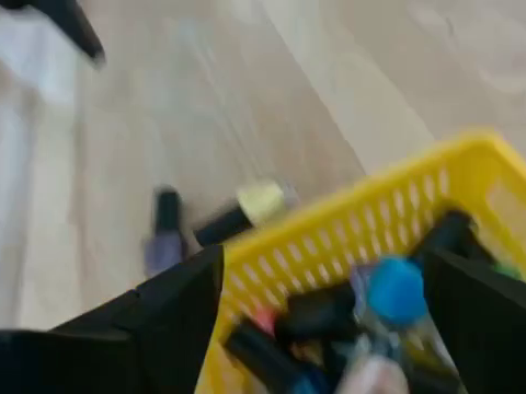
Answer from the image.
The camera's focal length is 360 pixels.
If you guide a person facing the camera toward the yellow basket at pixel <472, 175> by clock directions, with 12 straight ahead, is it closer to 9 o'clock or 3 o'clock? 9 o'clock.
If the purple nail polish bottle at pixel <166, 247> slid a bit rightward in the camera's view, would the room between it and the gripper become smaller or larger? Smaller.
If one arm comes in from the left edge of the photo and another from the right, which arm is nearer to the purple nail polish bottle at pixel <166, 247>, right or left? Left.
